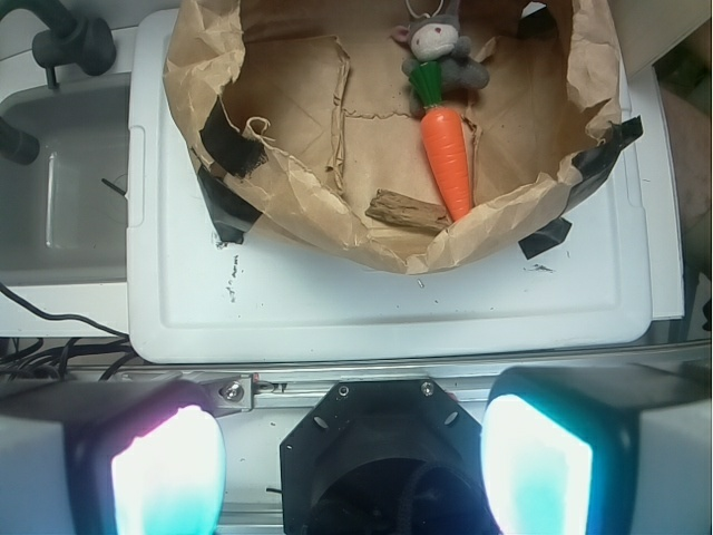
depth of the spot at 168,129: 29.7 centimetres.
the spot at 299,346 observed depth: 28.1 centimetres.
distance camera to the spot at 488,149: 26.7 centimetres.
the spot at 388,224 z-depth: 27.0 centimetres.
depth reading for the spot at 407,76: 25.5 centimetres.
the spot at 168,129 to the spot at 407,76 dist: 19.5 centimetres.
